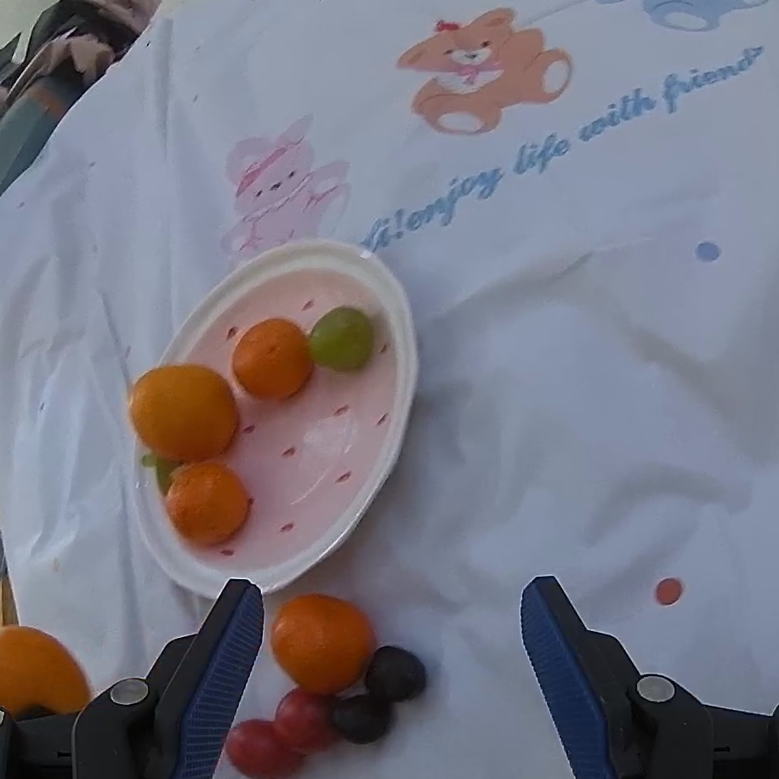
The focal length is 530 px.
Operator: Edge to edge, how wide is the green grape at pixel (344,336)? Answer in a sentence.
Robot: For the green grape at pixel (344,336), the width is 0.031 m.
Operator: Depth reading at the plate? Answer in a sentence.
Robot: The estimated depth of the plate from the camera is 0.263 m.
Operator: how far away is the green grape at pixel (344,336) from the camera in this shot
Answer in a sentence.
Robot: Relative to the camera, the green grape at pixel (344,336) sits at a depth of 0.246 m.
